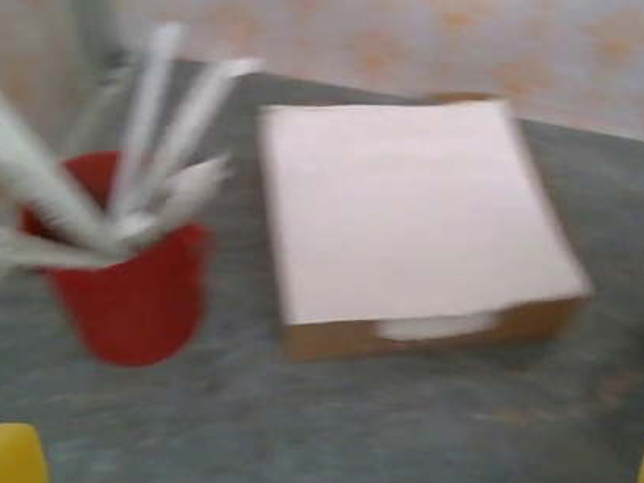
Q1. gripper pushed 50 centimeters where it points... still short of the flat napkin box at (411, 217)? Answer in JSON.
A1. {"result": false}

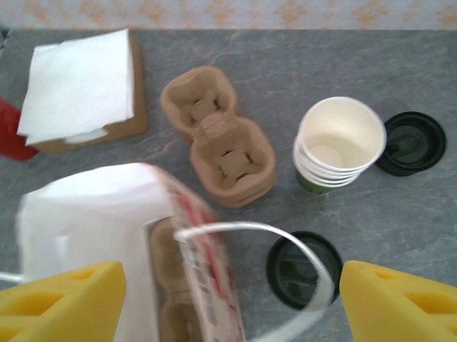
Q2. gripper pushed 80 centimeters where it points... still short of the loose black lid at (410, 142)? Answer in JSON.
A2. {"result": false}

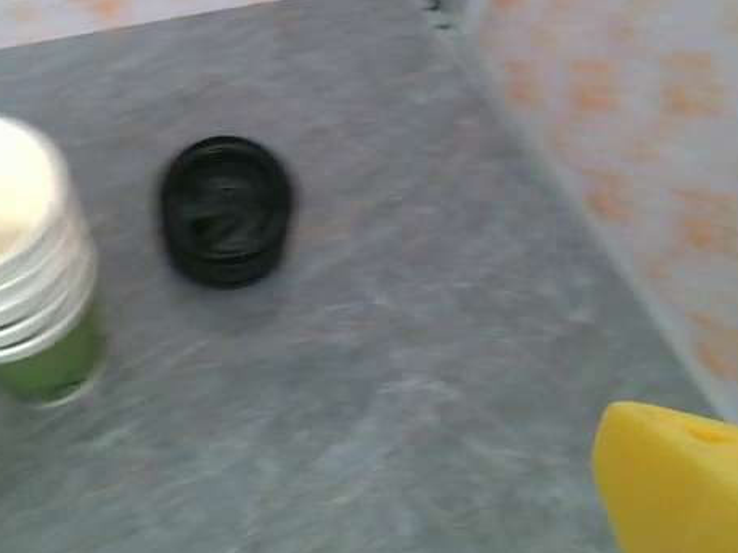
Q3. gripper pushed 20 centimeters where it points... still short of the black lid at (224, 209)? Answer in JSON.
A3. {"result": true}

